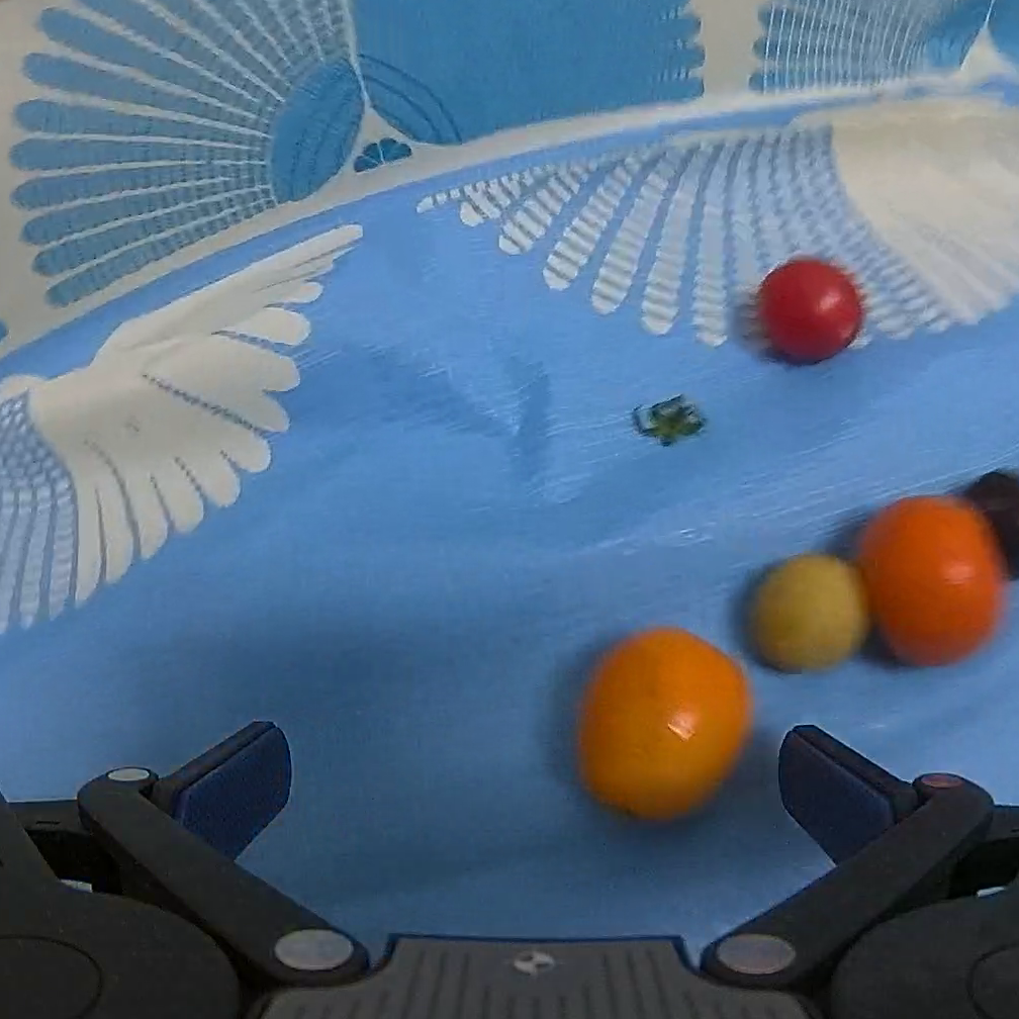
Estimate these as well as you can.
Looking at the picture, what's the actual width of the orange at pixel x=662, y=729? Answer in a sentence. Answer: The physical width of the orange at pixel x=662, y=729 comes out to 3.5 cm.
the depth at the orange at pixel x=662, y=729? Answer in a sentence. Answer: The camera is separated from the orange at pixel x=662, y=729 by 14.4 cm.
